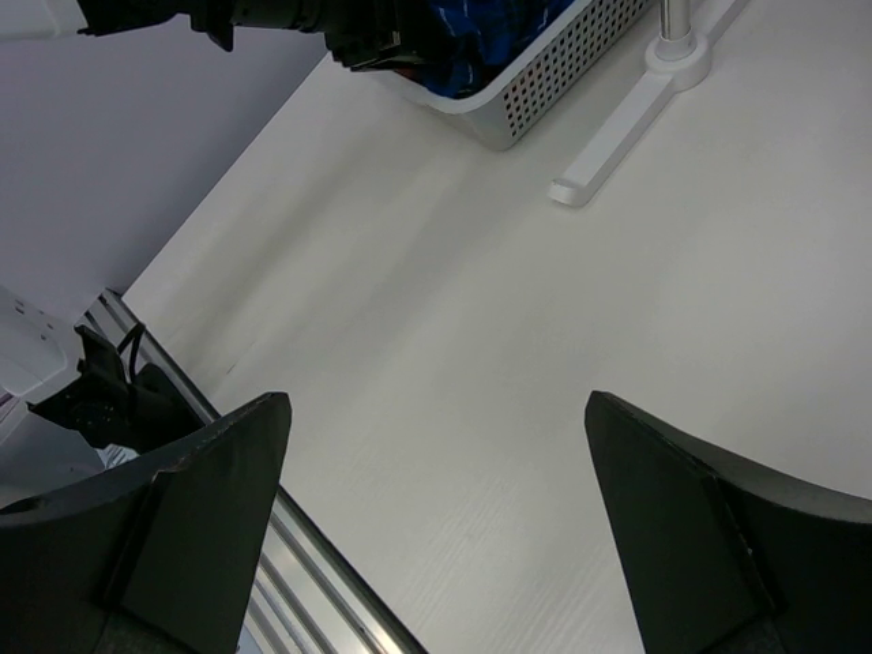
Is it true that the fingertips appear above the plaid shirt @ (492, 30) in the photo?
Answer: no
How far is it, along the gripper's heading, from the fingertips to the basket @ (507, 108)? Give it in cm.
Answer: approximately 39.4cm
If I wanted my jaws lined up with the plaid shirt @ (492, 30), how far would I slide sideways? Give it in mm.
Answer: right: 47mm
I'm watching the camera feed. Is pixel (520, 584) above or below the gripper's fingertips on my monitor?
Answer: below
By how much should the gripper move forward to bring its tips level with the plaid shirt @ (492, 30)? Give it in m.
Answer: approximately 0.406m
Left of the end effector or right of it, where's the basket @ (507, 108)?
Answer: right
